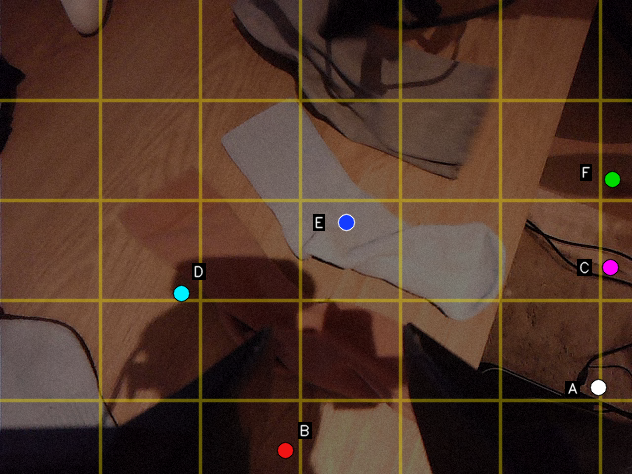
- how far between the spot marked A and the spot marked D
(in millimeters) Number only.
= 1036
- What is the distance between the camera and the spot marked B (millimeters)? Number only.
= 283
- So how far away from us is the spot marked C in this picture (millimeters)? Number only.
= 1114
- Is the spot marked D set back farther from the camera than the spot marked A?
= No
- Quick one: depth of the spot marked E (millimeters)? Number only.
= 337
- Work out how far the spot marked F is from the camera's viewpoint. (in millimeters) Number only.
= 1226
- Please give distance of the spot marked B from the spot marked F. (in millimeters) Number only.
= 1284
